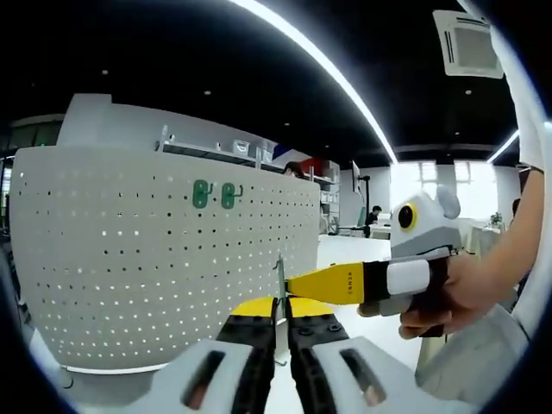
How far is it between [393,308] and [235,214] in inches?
10.93

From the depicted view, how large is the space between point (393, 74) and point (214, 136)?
3064 mm

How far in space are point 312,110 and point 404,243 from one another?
3.273 meters

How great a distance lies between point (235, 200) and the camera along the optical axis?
1.035 ft

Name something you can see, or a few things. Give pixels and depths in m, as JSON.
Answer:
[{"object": "white board", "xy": [164, 259], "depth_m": 0.223}]

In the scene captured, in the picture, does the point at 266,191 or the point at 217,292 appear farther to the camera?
the point at 266,191

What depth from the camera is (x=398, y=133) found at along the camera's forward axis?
3.315 metres

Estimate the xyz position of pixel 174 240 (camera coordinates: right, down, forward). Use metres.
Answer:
(-0.155, 0.043, 0.237)

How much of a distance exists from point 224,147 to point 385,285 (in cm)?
325.8

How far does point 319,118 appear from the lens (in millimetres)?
3091

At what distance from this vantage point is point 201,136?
2629mm

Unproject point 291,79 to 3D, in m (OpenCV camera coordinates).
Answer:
(0.167, -1.827, 2.064)

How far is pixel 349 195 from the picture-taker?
524.1cm

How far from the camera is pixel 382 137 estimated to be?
123.18 inches

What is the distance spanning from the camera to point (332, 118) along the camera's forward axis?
3.082 meters

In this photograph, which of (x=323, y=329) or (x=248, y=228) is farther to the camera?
(x=248, y=228)

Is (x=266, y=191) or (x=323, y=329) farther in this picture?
(x=266, y=191)

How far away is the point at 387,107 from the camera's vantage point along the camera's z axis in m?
2.502
